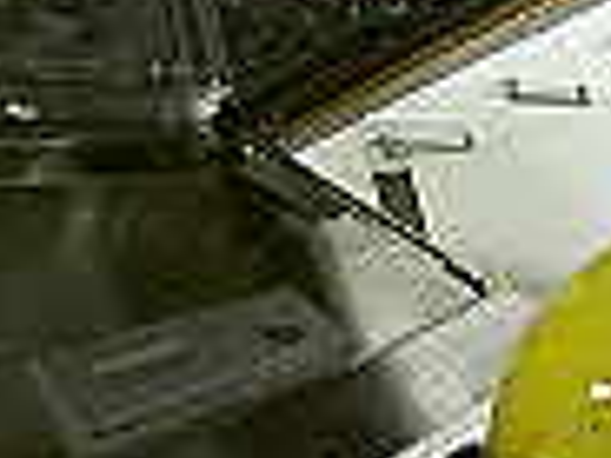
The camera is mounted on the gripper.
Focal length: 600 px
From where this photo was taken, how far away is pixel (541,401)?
about 12.4 centimeters

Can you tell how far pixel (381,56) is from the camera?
about 71.8 centimeters

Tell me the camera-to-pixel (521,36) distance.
about 60.6 centimeters

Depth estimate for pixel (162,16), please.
about 89.5 centimeters

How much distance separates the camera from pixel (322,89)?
about 79.3 centimeters

